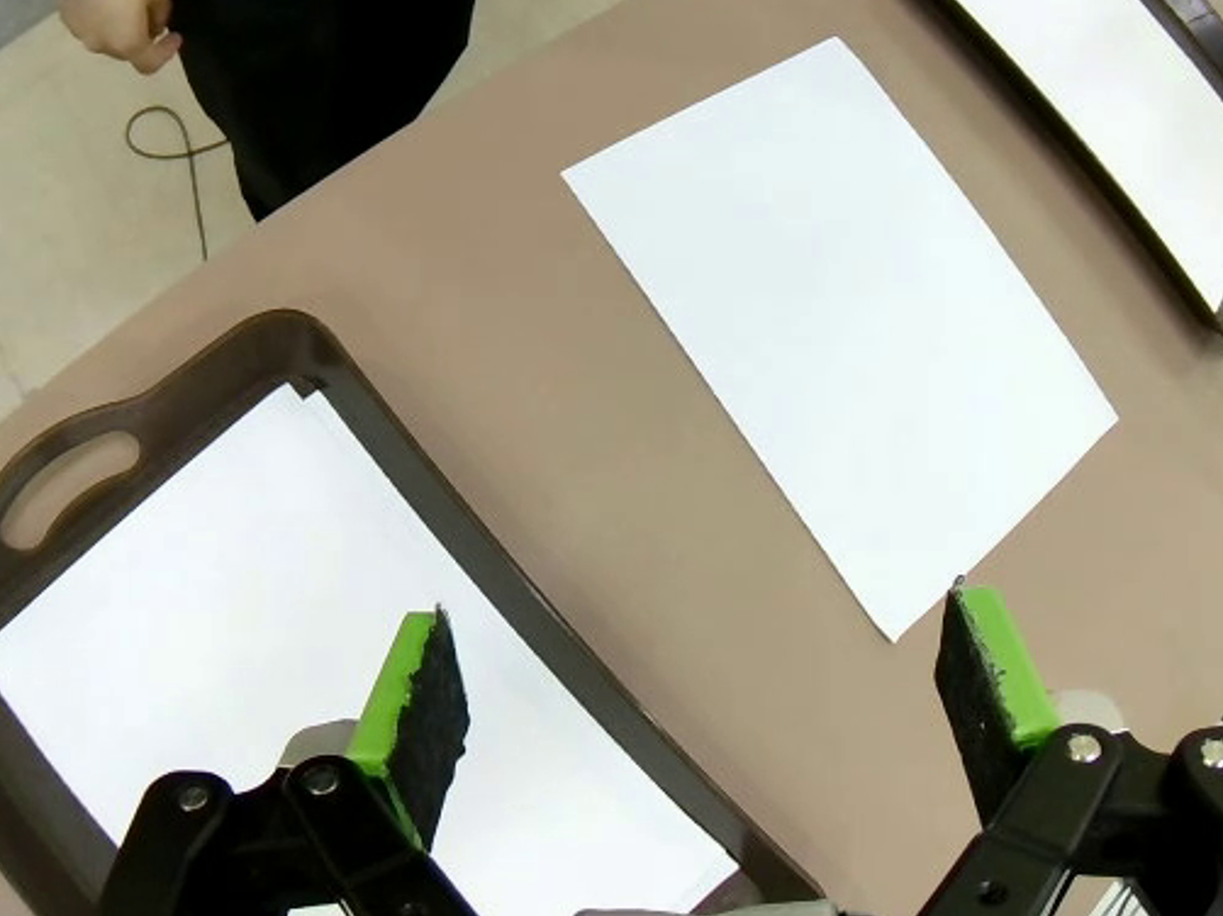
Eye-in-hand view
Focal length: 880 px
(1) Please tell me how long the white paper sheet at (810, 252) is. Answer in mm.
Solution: roughly 292 mm
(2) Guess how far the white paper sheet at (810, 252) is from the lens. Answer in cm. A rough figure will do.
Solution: roughly 47 cm
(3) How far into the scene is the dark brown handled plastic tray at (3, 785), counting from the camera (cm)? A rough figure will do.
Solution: roughly 29 cm
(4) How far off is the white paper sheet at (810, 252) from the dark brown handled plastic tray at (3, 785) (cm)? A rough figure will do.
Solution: roughly 50 cm
